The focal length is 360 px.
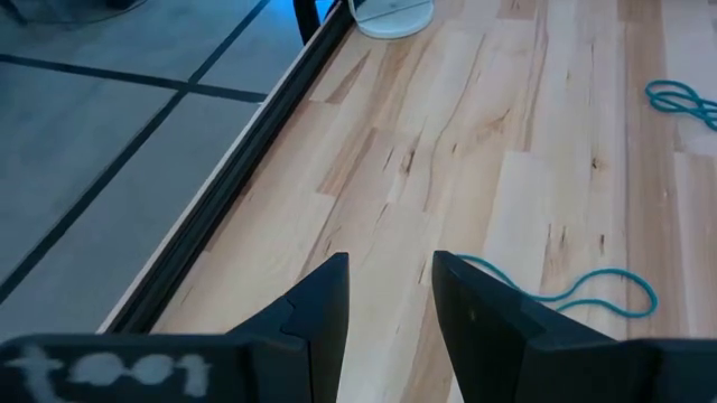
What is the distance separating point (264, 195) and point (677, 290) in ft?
1.074

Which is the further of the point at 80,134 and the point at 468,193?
the point at 80,134

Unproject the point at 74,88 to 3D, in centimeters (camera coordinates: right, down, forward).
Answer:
(-168.3, -68.3, 211.0)

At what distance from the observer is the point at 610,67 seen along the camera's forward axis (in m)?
0.371

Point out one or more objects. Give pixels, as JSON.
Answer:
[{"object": "teal band", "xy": [606, 271]}]

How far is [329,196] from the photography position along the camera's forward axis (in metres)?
0.332

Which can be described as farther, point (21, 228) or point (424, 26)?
point (21, 228)

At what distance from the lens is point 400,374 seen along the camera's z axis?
23.9 cm

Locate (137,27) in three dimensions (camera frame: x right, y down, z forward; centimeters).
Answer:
(-152.0, -120.9, 244.1)

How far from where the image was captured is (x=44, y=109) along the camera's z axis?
2032 millimetres

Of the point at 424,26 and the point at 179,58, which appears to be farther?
the point at 179,58

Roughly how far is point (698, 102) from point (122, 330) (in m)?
0.524

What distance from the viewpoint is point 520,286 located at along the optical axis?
0.852ft

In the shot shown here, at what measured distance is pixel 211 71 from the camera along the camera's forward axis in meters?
1.989

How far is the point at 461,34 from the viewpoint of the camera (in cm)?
44.3

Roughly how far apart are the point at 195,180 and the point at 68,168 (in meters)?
0.716

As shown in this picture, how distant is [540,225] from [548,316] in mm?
242

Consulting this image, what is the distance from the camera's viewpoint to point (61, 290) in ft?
4.303
